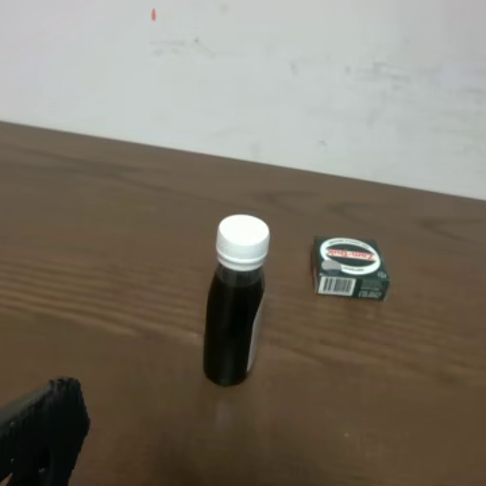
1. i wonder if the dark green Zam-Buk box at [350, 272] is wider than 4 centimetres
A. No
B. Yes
B.
